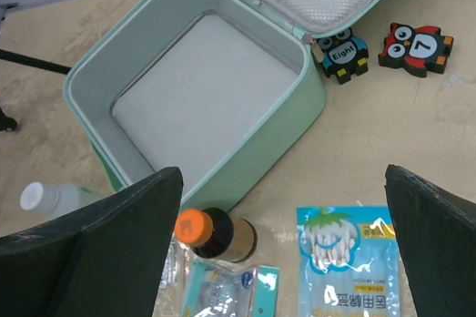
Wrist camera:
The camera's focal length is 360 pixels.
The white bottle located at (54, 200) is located 32.1 cm from the end effector's fingertips.
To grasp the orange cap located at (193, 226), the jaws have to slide left.
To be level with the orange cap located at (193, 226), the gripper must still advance 4.4 cm.
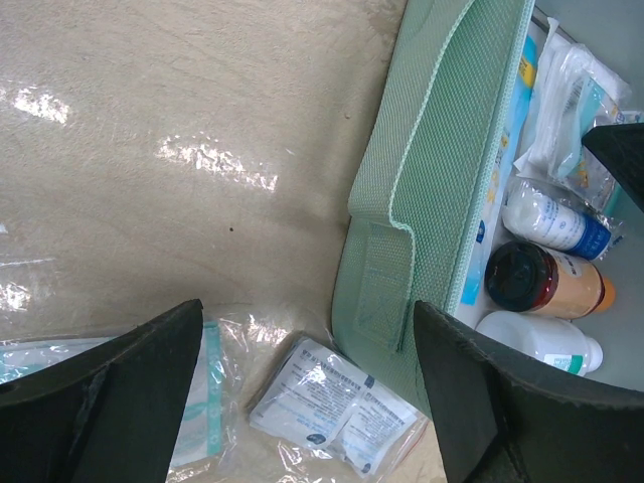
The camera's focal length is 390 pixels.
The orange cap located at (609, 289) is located 24.2 cm from the end effector's fingertips.
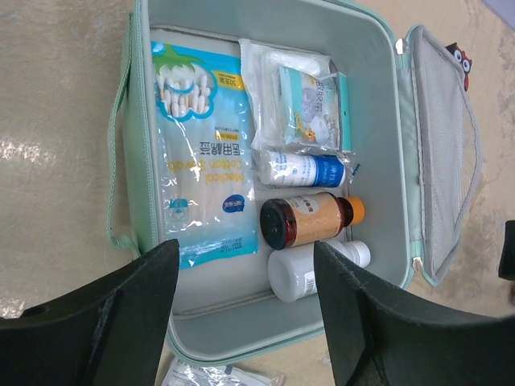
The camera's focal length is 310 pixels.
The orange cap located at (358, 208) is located 18.8 cm from the end effector's fingertips.
